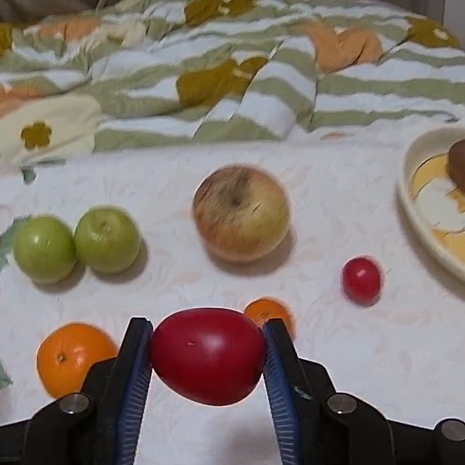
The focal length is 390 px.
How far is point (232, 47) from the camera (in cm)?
84.7
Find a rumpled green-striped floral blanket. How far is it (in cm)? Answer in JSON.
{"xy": [140, 82], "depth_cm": 79.6}
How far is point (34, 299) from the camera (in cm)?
30.4
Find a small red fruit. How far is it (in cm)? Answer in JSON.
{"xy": [361, 279], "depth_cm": 25.7}
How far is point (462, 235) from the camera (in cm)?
28.3
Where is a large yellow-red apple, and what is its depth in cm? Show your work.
Location: (240, 213)
Opposite edges: (222, 167), (261, 259)
Span in the image = √((261 - 222)² + (259 - 167)²) = 100 px
True span ≈ 7.3 cm
Depth = focal length · true span / span in the image = 390 · 7.3 / 100 = 28.5 cm
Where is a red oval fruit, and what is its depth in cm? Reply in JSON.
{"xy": [206, 356], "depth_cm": 10.3}
